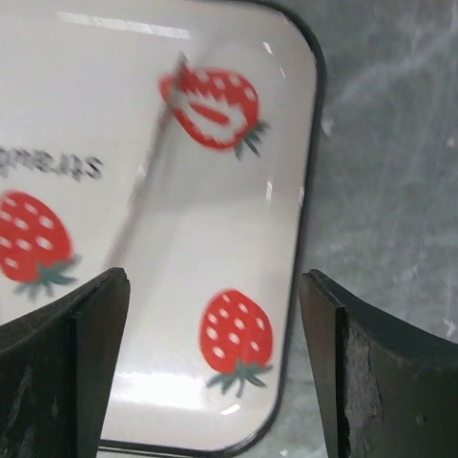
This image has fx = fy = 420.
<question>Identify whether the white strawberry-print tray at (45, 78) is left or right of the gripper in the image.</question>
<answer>left</answer>
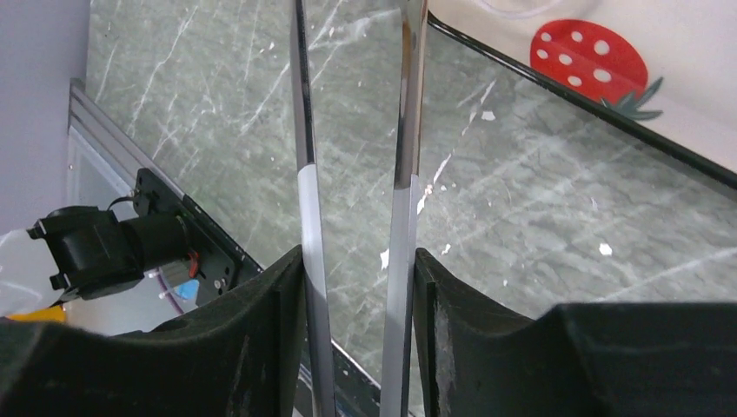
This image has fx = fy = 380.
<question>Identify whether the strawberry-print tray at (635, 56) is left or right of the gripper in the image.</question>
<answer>right</answer>
